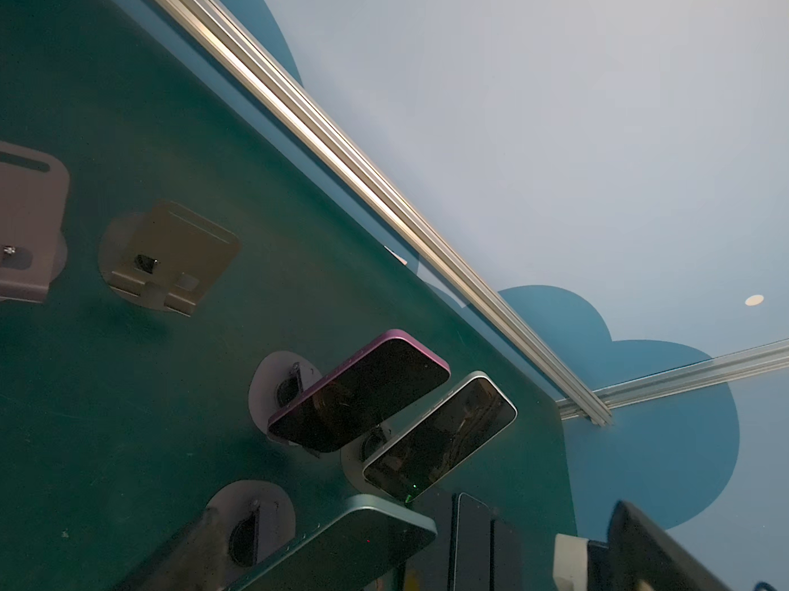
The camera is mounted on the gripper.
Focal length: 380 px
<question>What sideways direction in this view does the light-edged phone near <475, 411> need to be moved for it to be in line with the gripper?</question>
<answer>Left</answer>
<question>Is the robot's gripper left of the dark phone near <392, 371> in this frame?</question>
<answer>No</answer>
